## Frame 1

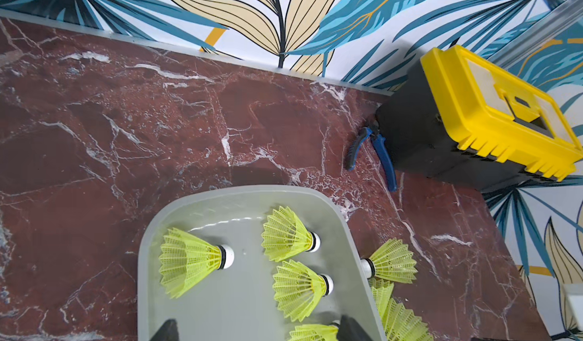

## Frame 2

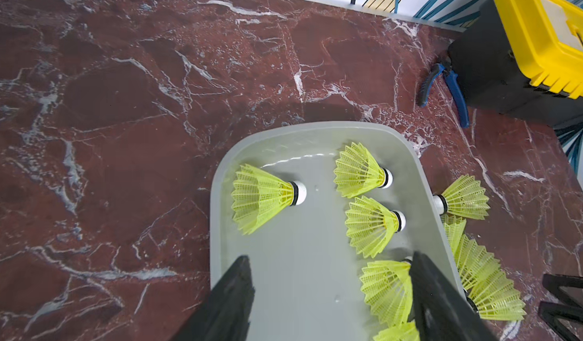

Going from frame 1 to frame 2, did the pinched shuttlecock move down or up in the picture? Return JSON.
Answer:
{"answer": "up"}
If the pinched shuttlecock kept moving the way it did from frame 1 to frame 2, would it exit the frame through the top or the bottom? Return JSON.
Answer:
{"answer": "the top"}
